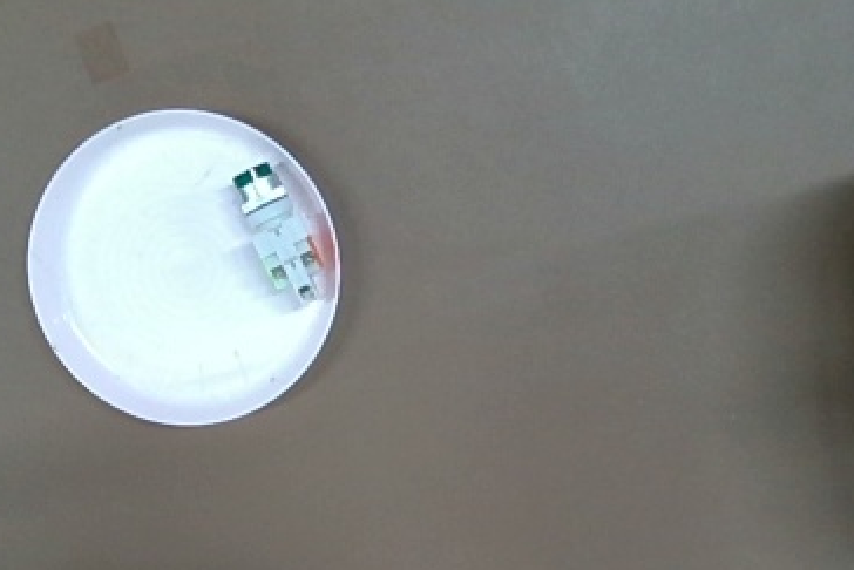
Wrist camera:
the plate near (158, 303) how wide 18.6 centimeters.
